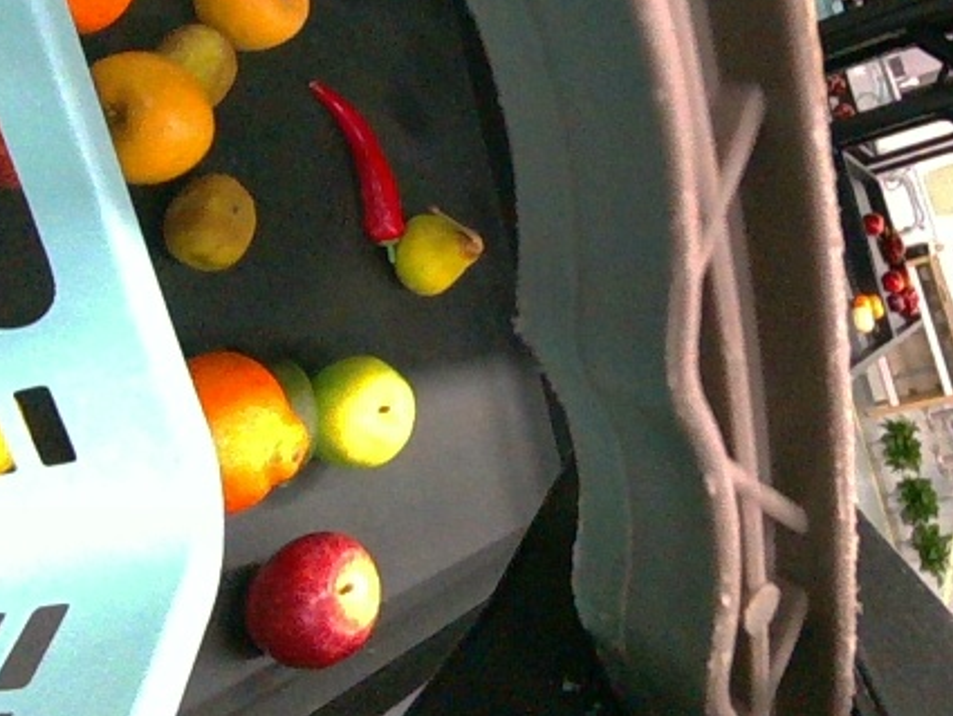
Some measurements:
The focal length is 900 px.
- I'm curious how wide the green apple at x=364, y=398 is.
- 6.8 centimeters
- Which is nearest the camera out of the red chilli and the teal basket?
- the teal basket
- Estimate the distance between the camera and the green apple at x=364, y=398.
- 62.3 centimeters
